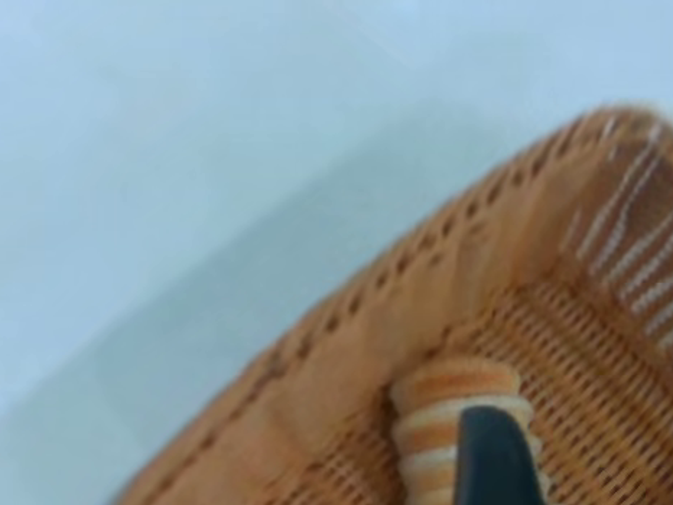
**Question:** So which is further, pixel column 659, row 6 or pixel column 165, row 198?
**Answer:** Pixel column 659, row 6.

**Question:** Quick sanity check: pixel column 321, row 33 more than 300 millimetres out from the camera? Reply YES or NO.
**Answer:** YES.

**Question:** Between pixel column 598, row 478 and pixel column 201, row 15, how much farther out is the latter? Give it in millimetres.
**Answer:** 63 millimetres.

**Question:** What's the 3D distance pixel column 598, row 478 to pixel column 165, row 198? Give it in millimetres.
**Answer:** 210 millimetres.

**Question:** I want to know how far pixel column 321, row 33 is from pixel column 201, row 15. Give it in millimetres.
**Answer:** 57 millimetres.

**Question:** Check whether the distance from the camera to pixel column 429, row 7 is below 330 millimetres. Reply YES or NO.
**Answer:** NO.

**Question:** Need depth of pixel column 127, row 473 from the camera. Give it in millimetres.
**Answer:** 323 millimetres.

